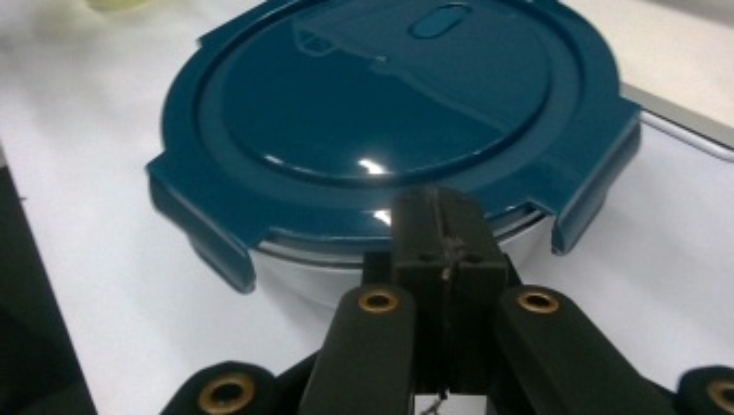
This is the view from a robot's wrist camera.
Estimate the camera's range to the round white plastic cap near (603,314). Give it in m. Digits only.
round white plastic cap not found
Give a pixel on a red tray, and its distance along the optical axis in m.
no red tray in view
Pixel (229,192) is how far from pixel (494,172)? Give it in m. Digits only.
0.065
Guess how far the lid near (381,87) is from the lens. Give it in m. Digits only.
0.150
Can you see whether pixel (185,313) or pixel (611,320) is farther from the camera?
pixel (185,313)
